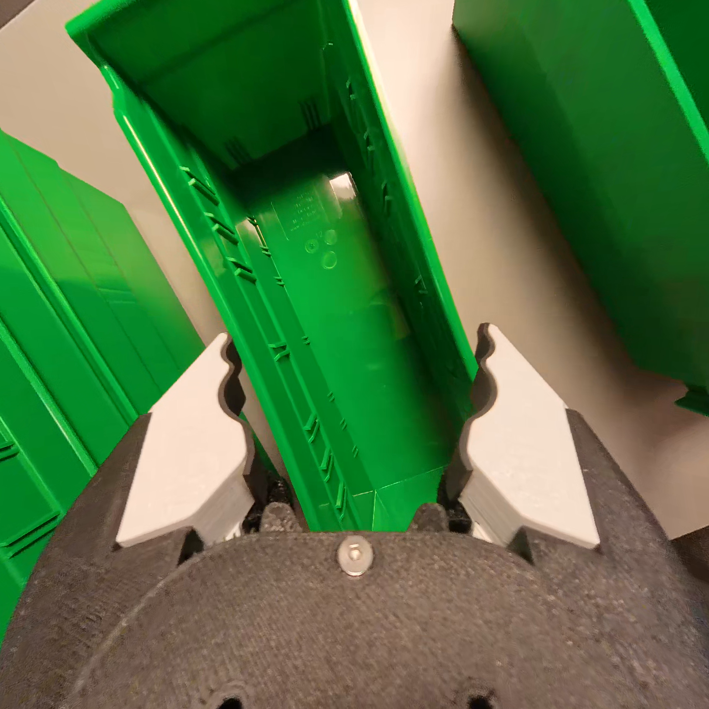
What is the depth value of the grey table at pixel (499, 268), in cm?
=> 21.1 centimetres
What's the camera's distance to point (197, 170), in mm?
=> 152 millimetres
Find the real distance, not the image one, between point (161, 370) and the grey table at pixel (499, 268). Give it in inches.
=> 8.9 inches
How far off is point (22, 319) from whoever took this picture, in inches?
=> 4.5 inches
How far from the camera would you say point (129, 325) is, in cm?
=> 16.2 centimetres
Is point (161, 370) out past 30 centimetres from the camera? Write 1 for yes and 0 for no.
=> 0
